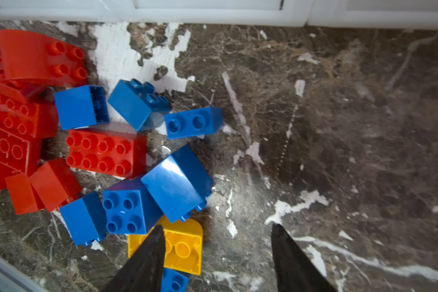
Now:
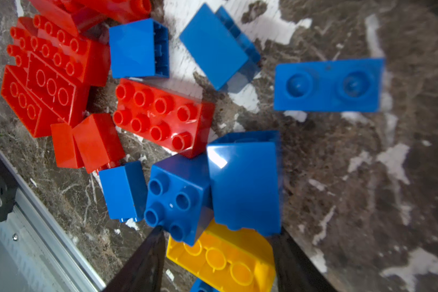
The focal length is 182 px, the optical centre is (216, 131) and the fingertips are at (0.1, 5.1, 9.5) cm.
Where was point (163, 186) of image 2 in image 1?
[113, 201]
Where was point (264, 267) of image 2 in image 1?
[198, 239]
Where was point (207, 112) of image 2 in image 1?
[141, 143]
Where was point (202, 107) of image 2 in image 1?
[134, 141]
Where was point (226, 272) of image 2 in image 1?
[173, 253]
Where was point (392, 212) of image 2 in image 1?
[260, 183]
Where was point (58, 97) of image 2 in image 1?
[12, 152]
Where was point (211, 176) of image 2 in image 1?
[145, 183]
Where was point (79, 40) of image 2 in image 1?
[28, 106]
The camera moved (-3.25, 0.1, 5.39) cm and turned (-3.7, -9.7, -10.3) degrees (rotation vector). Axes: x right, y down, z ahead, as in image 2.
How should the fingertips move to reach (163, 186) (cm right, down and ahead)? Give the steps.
In image 1: (113, 201)
Lens distortion: small
Without the rotation = (113, 201) rotated by (3.7, 9.7, 10.3) degrees = (143, 168)
Disparity in x = 143 - 163 = -20 px
Pixels from centre = 143 - 216 = -73 px
Depth = (focal length * move right - pixels from centre * move ahead) / disparity = (182 * (-3.25) - (-73) * 5.39) / (-20) = (-591.5 - (-393.47)) / (-20) = -198.03 / (-20) = 9.9 cm
Right of the camera ≈ -2.9 cm
Down from the camera ≈ 2.8 cm
Offset = (right, down, depth) - fingertips = (-2.9, 2.8, 9.9) - (0.1, 5.1, 9.5) = (-3.0, -2.3, 0.4) cm
Would closing now pinch that exact spot? no
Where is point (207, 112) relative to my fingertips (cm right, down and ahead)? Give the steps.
In image 1: (141, 143)
Lens distortion: small
Without the rotation = (141, 143) rotated by (3.7, 9.7, 10.3) degrees = (175, 121)
Disparity in x = 175 - 207 = -32 px
Pixels from centre = 175 - 216 = -41 px
Depth = (focal length * move right - pixels from centre * move ahead) / disparity = (182 * (-3.25) - (-41) * 5.39) / (-32) = (-591.5 - (-220.99)) / (-32) = -370.51 / (-32) = 11.6 cm
Right of the camera = (x - centre x) * depth / focal length = (207 - 216) * 11.6 / 182 = -0.6 cm
Down from the camera = (y - centre y) * depth / focal length = (112 - 131) * 11.6 / 182 = -1.2 cm
Offset = (right, down, depth) - fingertips = (-0.6, -1.2, 11.6) - (0.1, 5.1, 9.5) = (-0.7, -6.3, 2.1) cm
Would closing now pinch that exact spot? no
